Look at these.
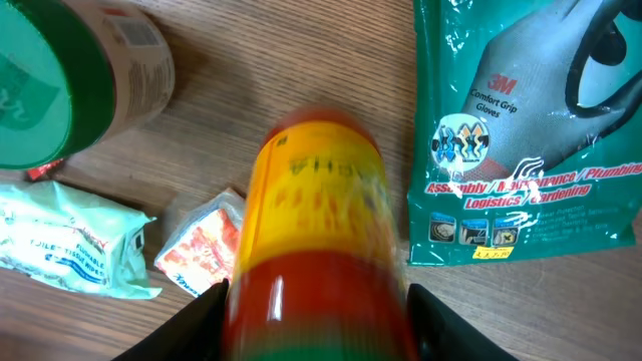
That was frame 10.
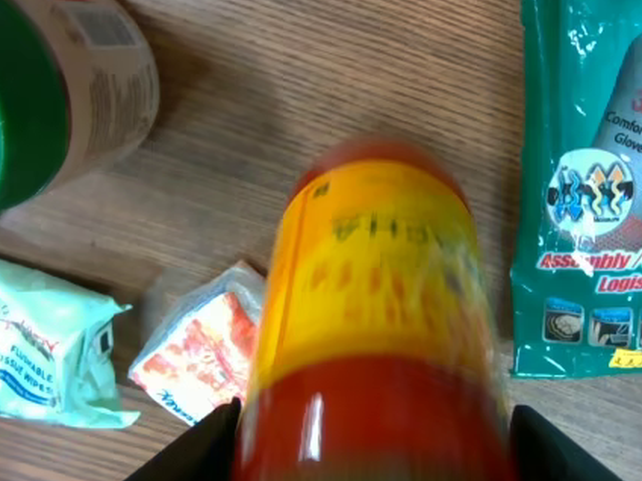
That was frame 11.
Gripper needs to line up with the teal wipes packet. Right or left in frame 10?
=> Left.
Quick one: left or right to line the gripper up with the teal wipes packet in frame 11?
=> Left.
